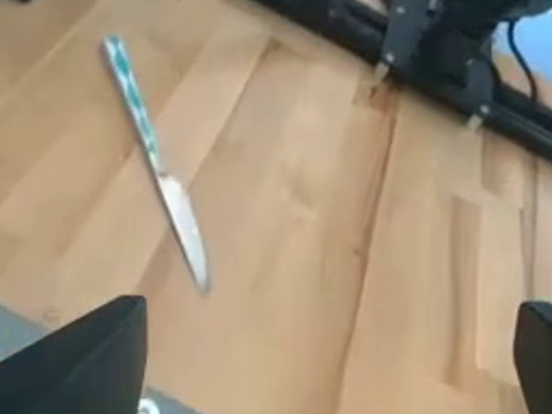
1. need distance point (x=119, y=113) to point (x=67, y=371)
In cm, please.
44.6
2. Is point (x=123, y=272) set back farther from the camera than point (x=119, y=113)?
No.
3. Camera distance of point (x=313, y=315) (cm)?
45.6
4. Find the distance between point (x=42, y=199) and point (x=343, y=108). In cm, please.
29.9
